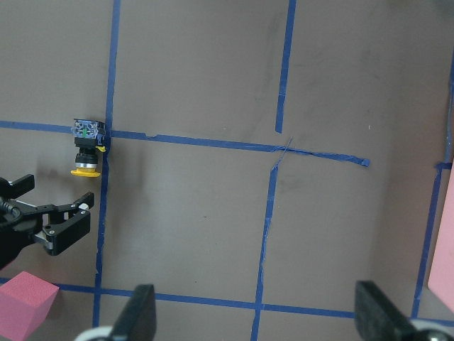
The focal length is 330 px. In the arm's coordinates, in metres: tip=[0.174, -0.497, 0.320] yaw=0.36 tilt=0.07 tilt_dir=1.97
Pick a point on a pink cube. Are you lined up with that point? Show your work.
Pink cube: at (27, 296)
Spot straight below the gripper: (239, 203)
Offset right in the picture ≈ -0.293 m
Offset up in the picture ≈ -0.116 m
Picture right, in the arm's axes = (cos(yaw), sin(yaw)) = (cos(0.36), sin(0.36)) = (0.936, 0.352)
Picture up, in the arm's axes = (-sin(yaw), cos(yaw)) = (-0.352, 0.936)
Move = offset right × picture right + offset up × picture up = -0.293 × (0.936, 0.352) + (-0.116) × (-0.352, 0.936) = (-0.233, -0.212) m
New position = tip + move = (0.174, -0.497) + (-0.233, -0.212) = (-0.059, -0.709) m
Length of the move = √((-0.233)² + (-0.212)²) = 0.315 m
Lined up (within 0.02 m)? 0.315 ≥ 0.02, so no
